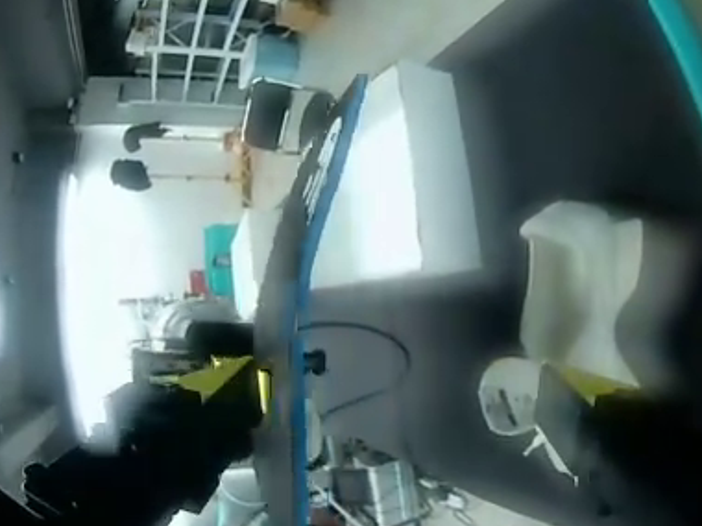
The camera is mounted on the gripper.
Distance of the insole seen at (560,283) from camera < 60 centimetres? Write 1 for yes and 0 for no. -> 1
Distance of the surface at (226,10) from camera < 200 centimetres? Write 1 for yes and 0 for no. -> 0
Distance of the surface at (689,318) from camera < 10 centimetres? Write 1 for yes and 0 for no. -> 0
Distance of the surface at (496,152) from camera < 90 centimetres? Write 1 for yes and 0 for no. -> 1
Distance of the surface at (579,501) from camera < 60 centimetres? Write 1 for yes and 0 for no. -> 1
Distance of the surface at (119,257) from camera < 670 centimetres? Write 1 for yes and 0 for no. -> 1
